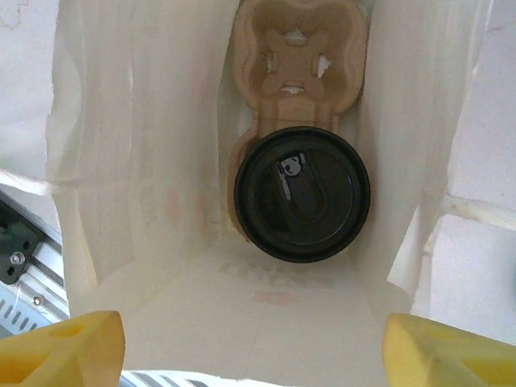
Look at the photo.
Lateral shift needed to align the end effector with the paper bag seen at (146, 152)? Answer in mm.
53 millimeters to the left

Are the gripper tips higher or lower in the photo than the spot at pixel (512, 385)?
higher

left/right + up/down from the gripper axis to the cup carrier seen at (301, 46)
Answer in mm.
44 millimeters to the right, 31 millimeters up

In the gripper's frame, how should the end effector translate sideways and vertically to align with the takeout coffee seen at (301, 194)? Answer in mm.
30 millimeters to the right, 37 millimeters down

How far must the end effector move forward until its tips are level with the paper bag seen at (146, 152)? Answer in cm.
11.1 centimeters

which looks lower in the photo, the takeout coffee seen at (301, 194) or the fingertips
the fingertips

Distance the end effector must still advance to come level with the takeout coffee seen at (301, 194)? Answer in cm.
14.4 centimeters

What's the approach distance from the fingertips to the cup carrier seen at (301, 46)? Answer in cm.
30.7 centimeters

